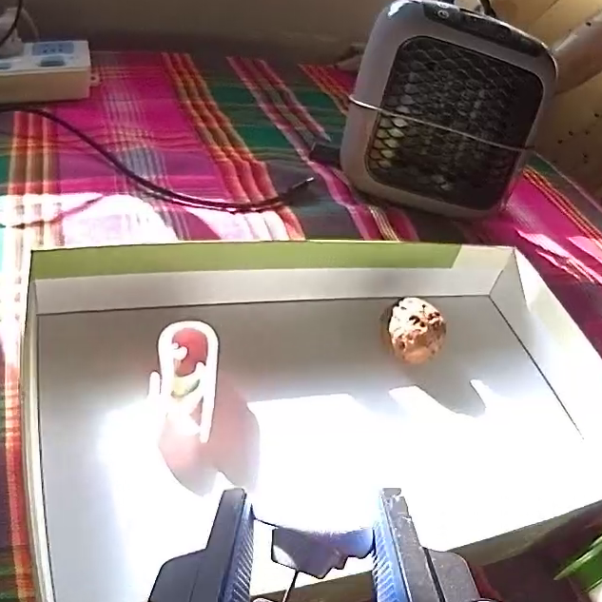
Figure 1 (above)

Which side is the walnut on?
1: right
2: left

1

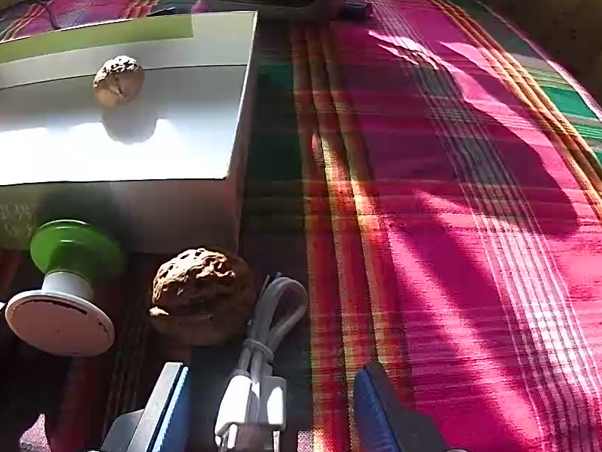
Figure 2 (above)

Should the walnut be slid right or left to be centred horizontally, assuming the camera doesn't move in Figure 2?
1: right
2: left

1

